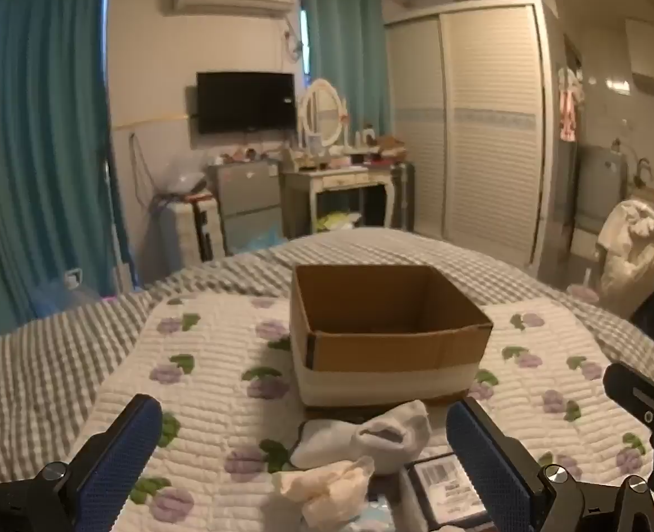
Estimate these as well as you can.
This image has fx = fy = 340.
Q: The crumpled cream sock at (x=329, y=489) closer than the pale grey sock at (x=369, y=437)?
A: yes
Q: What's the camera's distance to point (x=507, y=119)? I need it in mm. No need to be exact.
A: The camera depth at point (x=507, y=119) is 2030 millimeters.
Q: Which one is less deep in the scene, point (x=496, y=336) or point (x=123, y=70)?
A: Comparing point (x=496, y=336) with point (x=123, y=70), the nearer to the camera is point (x=496, y=336).
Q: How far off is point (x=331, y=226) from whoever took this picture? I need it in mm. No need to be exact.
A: The camera depth at point (x=331, y=226) is 2403 millimeters.
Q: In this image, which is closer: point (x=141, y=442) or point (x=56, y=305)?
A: Looking at point (x=141, y=442) and point (x=56, y=305), the camera sits closer to point (x=141, y=442).
